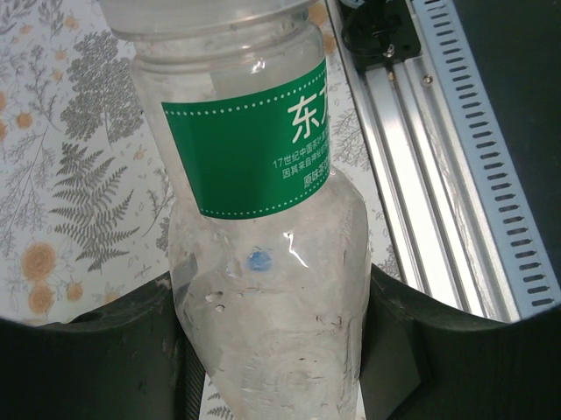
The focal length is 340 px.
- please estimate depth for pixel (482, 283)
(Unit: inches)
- It's about 12.4 in away.
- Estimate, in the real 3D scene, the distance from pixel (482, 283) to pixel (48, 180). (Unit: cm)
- I get 47.0 cm.
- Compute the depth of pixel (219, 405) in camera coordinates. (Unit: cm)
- Approximately 32.0 cm.
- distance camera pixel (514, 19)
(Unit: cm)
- 36.1 cm.
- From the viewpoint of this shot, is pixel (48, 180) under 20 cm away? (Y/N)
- N
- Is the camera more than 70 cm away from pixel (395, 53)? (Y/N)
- N
